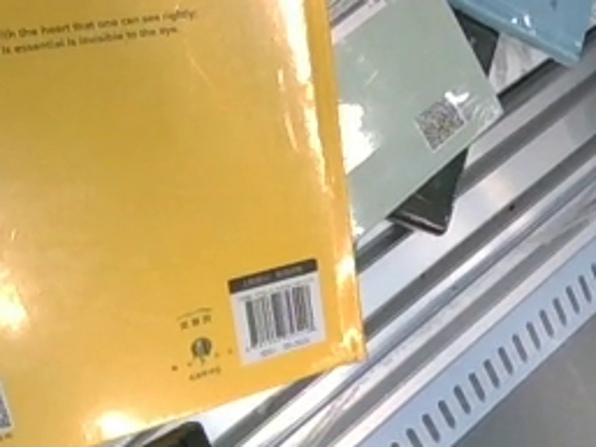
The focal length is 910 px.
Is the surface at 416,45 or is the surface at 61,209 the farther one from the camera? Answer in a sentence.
For the surface at 416,45 versus the surface at 61,209, the deeper object is the surface at 416,45.

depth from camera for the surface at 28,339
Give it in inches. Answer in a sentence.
Along the camera's viewing axis, the surface at 28,339 is 11.5 in out.

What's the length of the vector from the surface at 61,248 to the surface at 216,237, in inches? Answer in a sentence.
The real-world distance between the surface at 61,248 and the surface at 216,237 is approximately 1.9 in.

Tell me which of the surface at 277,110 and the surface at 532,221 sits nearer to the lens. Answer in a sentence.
Looking at the surface at 277,110 and the surface at 532,221, the camera sits closer to the surface at 277,110.

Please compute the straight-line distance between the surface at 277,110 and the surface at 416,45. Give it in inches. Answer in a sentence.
A string stretched from the surface at 277,110 to the surface at 416,45 would measure 2.6 in.

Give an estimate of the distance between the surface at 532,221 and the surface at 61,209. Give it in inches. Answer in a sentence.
The surface at 532,221 and the surface at 61,209 sit about 10.2 in from each other.

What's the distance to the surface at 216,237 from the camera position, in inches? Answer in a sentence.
The surface at 216,237 sits 12.1 in from the camera.

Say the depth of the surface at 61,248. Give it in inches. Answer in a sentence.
The photo places the surface at 61,248 at a depth of 11.4 in.

